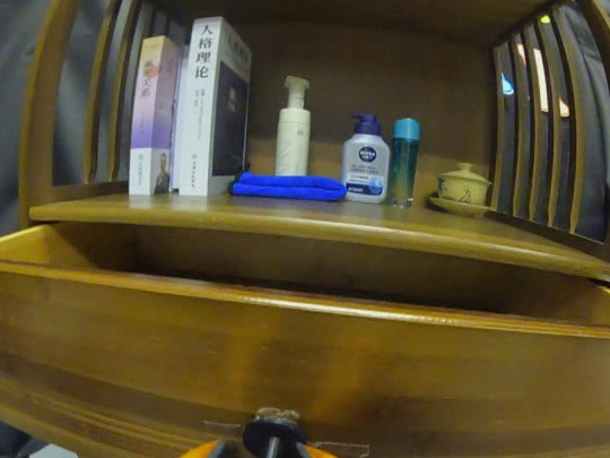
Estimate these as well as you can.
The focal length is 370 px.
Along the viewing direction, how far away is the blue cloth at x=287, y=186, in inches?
roughly 17.1 in
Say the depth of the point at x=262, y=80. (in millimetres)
roughly 580 mm
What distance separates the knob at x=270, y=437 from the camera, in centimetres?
roughly 11.5 cm
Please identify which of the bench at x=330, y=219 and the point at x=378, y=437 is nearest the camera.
the point at x=378, y=437
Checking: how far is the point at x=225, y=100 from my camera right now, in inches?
roughly 16.9 in
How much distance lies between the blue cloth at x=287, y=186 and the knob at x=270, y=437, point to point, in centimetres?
roughly 35.0 cm
